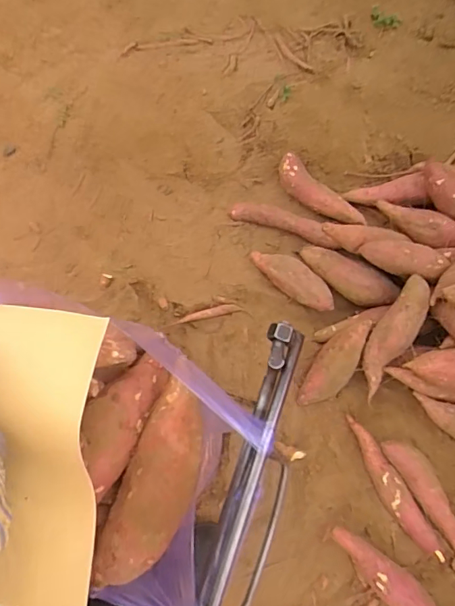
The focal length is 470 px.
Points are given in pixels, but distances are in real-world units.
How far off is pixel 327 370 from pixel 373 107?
68.2 cm

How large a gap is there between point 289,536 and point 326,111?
3.183 feet

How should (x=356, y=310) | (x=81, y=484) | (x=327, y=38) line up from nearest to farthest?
(x=81, y=484), (x=356, y=310), (x=327, y=38)

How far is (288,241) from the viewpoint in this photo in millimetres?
1083

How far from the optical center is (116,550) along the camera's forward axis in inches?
14.81

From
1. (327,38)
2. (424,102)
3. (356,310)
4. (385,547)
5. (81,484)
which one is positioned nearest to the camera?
(81,484)

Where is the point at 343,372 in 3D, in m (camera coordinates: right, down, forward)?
(0.225, 0.134, 0.917)

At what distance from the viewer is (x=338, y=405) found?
970mm

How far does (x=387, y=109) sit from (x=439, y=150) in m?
0.165

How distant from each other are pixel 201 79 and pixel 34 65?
52.8cm

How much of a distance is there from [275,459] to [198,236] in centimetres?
53.2

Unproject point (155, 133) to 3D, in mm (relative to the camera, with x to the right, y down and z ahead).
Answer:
(-187, -440, 1231)

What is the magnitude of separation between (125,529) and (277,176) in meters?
0.955

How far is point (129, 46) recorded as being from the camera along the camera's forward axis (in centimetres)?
146.5

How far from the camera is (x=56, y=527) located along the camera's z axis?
1.108ft

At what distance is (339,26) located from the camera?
126.5 cm

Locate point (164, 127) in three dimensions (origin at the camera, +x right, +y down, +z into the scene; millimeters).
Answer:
(-164, -455, 1230)

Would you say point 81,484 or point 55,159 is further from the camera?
point 55,159

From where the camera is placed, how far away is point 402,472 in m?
0.857

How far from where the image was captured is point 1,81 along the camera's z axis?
148.6cm

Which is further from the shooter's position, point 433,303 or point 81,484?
point 433,303

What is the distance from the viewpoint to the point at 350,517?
2.886ft

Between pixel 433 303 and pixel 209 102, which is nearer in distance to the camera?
pixel 433 303
